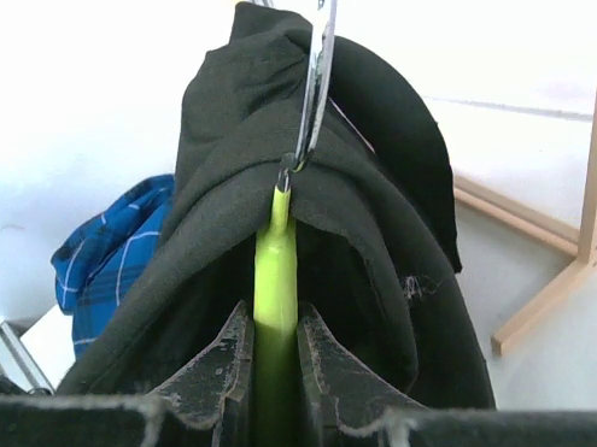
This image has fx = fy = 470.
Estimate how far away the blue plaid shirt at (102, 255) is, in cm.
67.8
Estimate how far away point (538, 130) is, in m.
0.64
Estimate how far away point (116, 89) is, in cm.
79.0
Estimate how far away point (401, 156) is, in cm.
21.4
